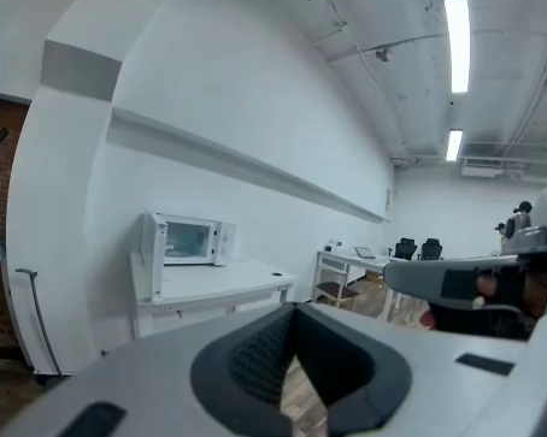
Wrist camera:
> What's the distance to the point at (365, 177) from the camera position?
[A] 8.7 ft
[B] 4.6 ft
A
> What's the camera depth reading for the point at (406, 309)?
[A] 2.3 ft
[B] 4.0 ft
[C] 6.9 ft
C
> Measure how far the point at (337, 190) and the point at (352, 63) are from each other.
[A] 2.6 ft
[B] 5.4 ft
B
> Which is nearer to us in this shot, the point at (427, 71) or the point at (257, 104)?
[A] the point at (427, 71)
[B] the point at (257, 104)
B
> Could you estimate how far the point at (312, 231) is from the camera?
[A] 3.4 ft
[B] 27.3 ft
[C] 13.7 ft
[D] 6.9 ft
D
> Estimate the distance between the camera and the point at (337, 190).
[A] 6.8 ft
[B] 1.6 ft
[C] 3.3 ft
A
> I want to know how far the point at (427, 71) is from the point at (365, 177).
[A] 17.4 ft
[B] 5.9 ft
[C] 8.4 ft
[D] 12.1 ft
B
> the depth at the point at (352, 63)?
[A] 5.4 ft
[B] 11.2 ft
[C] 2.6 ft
A
